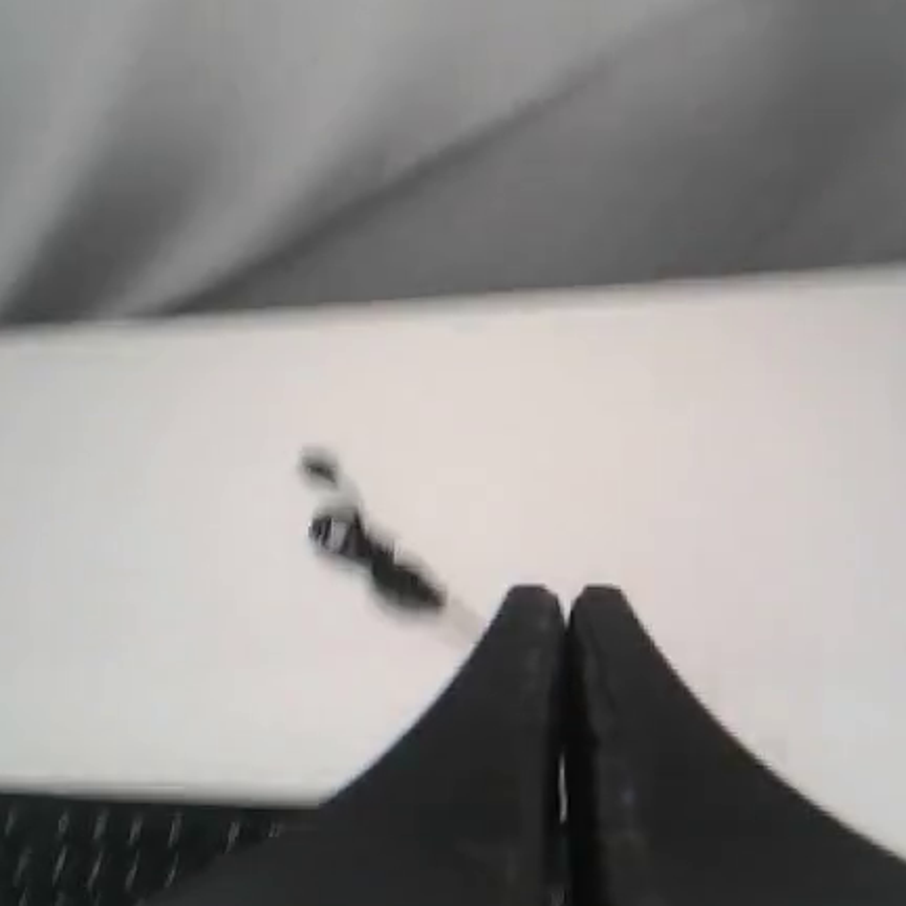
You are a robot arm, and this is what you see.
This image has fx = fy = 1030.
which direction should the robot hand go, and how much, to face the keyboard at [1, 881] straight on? Left: 236 mm, down: 268 mm.
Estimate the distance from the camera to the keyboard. ~450 mm.
